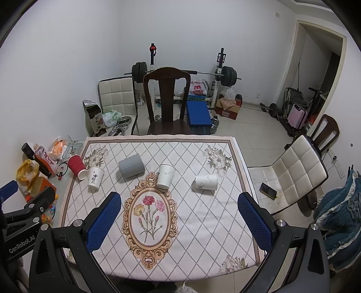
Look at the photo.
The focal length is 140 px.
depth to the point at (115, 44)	1.250 metres
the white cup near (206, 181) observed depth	0.532 metres
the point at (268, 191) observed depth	0.865 metres
